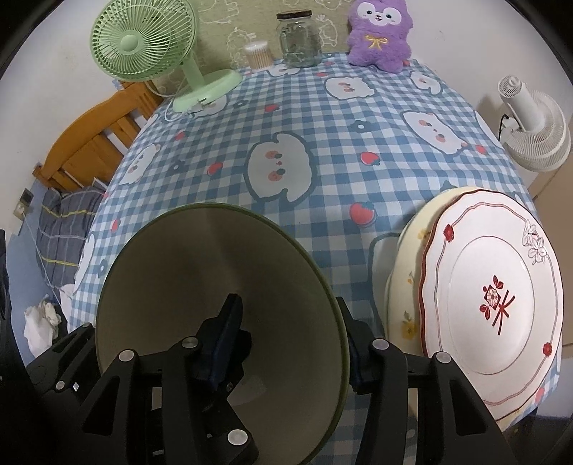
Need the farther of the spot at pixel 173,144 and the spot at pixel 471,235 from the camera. spot at pixel 173,144
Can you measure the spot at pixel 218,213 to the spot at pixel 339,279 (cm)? 11.7
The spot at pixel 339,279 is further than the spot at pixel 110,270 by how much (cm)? 8.0
